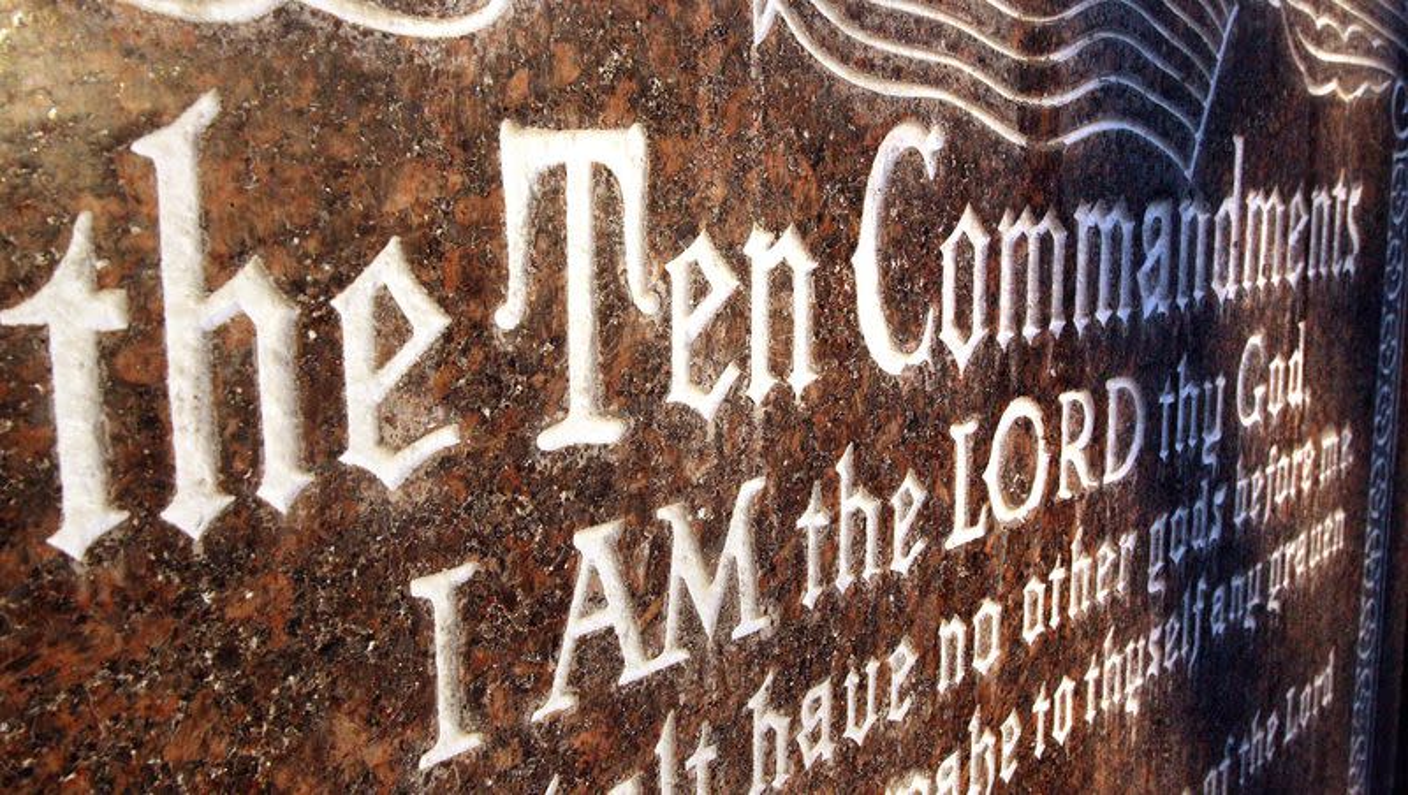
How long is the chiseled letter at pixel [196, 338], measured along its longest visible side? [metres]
0.068 m
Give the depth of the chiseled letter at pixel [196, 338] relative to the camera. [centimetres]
32.7 cm
